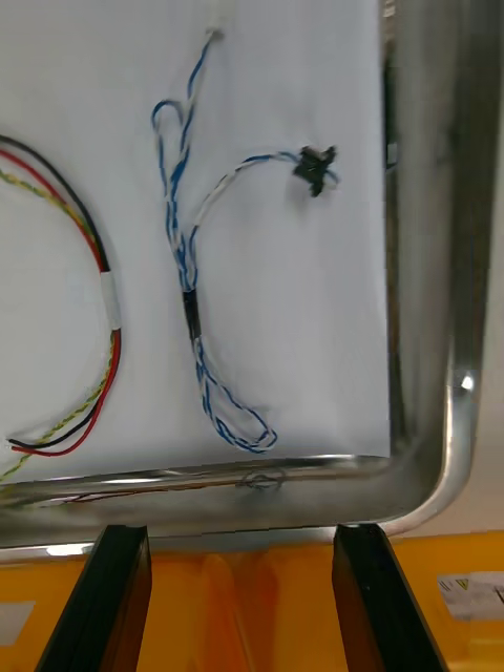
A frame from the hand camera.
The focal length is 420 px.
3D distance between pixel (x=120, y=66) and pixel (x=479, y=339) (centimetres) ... 15
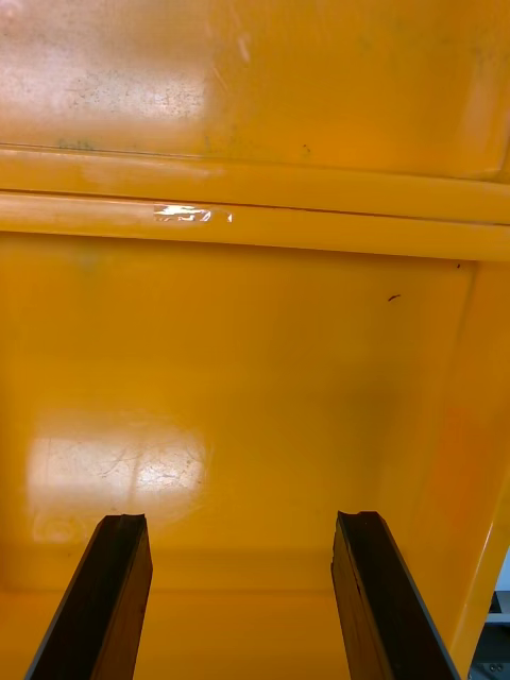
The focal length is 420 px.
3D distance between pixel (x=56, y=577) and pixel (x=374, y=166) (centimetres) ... 35
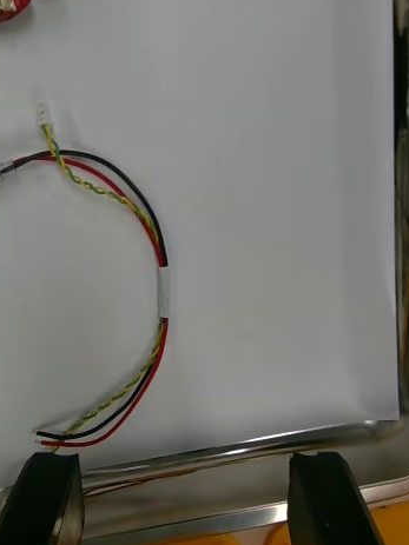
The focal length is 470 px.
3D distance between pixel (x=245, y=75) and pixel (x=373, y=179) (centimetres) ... 7
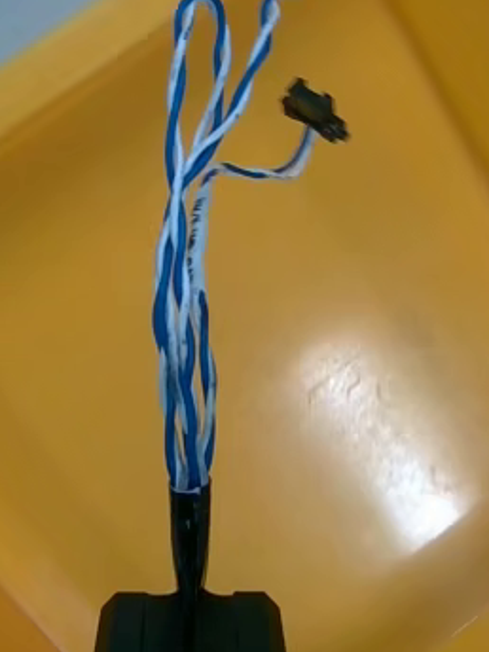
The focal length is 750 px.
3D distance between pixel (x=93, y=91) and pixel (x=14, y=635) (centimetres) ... 21
